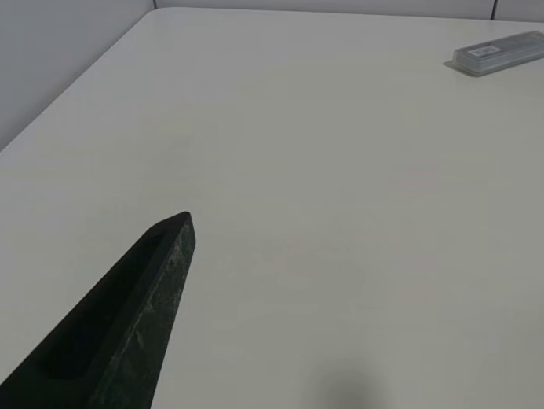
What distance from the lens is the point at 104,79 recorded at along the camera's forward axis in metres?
0.506

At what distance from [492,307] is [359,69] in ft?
1.037

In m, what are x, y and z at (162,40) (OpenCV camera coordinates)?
(-0.118, -0.180, 0.586)

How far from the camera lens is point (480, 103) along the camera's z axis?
441mm

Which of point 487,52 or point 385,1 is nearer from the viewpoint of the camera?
point 487,52

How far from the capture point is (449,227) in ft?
1.012

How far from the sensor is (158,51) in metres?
0.559

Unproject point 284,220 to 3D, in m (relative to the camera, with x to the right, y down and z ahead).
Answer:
(0.009, 0.010, 0.322)

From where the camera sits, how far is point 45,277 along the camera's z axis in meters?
0.296

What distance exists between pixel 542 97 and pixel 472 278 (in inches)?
10.25

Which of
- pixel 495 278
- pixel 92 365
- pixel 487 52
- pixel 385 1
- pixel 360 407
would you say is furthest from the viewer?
pixel 385 1

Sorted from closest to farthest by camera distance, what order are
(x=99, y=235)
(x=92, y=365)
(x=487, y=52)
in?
(x=92, y=365)
(x=99, y=235)
(x=487, y=52)

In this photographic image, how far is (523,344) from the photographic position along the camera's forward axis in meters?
0.237

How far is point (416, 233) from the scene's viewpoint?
306 mm

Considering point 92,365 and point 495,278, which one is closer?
point 92,365

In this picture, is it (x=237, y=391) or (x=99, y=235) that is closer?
(x=237, y=391)

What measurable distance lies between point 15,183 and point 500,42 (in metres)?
0.467

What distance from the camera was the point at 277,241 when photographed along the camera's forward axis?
0.308 metres

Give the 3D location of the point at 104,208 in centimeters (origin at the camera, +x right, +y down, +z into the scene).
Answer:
(-10.6, 0.3, 34.1)

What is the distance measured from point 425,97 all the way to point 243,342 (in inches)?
12.01

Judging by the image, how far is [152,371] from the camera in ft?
0.341

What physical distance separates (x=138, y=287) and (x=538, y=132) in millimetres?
390

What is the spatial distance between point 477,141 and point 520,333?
19.1 centimetres
